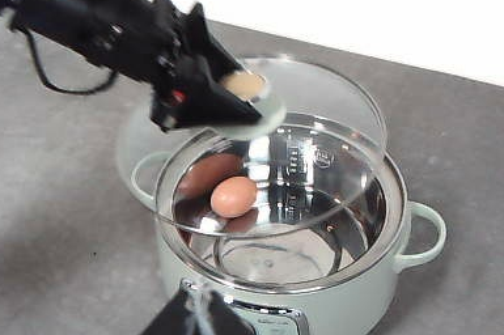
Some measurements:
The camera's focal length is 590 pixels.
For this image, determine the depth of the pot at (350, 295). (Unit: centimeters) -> 50.0 centimeters
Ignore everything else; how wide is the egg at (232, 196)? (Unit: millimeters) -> 53 millimeters
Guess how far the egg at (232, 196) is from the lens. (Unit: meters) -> 0.631 meters
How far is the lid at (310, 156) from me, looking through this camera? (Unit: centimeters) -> 62.0 centimeters
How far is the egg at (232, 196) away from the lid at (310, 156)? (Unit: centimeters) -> 9.3 centimeters
